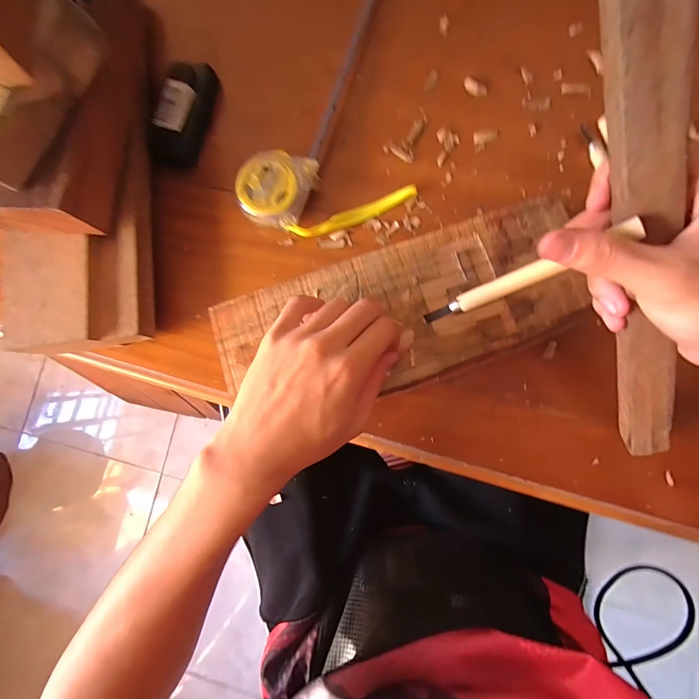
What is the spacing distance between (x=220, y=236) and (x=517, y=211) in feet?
0.92

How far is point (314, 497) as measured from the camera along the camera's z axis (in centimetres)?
38.2

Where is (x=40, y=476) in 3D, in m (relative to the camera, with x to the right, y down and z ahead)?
(-1.077, 0.442, 1.203)

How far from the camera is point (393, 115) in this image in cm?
34.7

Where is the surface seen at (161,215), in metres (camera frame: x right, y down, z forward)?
(-0.194, -0.138, 0.357)

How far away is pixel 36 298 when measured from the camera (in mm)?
307

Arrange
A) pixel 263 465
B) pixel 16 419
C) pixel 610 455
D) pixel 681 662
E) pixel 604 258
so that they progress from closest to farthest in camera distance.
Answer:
pixel 604 258
pixel 263 465
pixel 610 455
pixel 681 662
pixel 16 419

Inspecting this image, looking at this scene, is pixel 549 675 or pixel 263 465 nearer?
pixel 263 465

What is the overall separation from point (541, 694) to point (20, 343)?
1.642ft

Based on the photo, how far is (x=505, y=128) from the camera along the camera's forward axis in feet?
1.10

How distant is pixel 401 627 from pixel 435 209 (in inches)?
15.35

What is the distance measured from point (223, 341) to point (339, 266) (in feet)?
0.39

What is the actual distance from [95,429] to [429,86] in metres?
2.82

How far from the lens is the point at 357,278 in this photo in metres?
0.29

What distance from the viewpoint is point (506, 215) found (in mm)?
285

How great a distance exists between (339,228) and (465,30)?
246 millimetres

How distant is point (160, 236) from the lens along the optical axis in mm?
355

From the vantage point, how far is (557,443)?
0.30 m

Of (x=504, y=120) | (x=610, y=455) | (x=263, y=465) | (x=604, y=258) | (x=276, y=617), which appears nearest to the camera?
(x=604, y=258)

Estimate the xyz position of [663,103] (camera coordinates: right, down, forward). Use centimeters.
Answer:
(13.6, -10.7, 15.0)

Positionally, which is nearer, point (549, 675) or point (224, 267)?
point (549, 675)

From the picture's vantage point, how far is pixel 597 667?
0.24 metres
